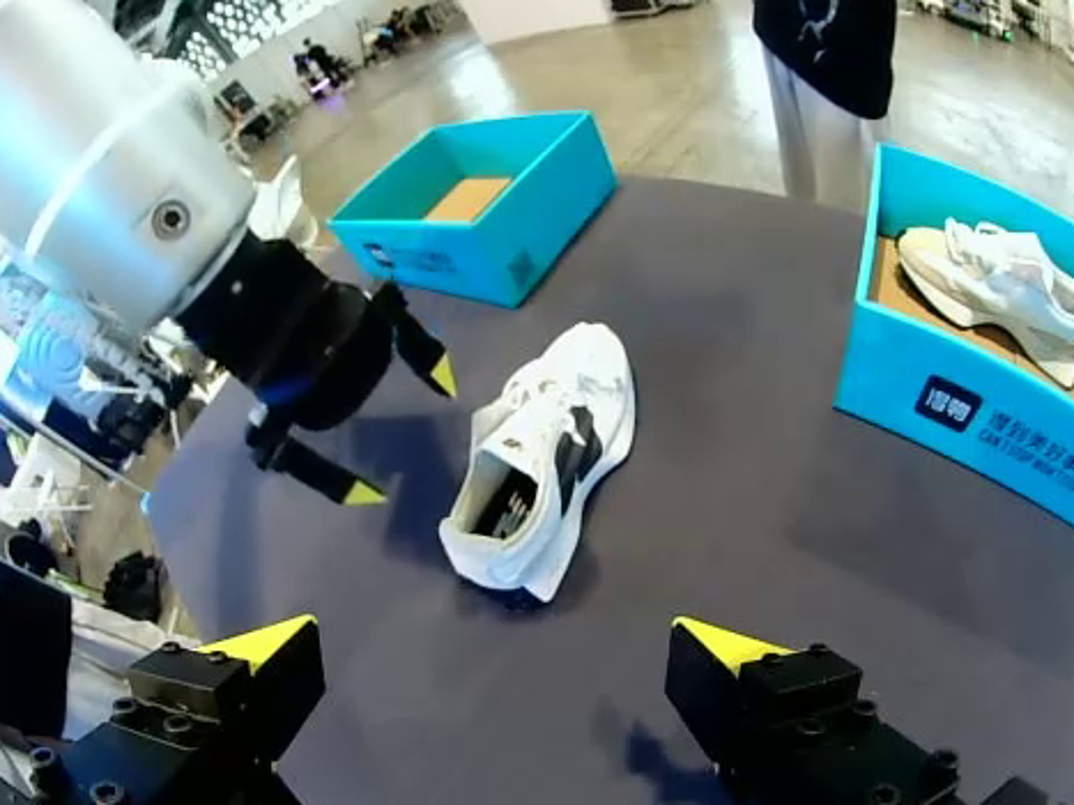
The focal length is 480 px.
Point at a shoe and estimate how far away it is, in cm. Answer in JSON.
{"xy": [534, 463], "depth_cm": 38.0}
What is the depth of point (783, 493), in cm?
37.3
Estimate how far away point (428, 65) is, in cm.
485.9
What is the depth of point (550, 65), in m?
3.343
